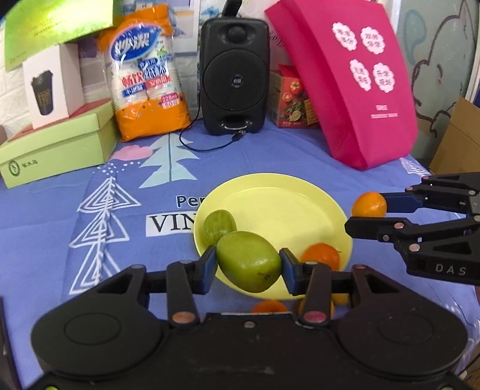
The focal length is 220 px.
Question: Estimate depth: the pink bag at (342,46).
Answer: 0.344 meters

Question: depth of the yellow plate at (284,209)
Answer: 0.290 meters

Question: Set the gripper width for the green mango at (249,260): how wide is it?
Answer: 0.043 meters

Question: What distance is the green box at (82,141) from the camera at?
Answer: 0.290 meters

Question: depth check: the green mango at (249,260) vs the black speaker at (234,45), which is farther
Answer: The black speaker

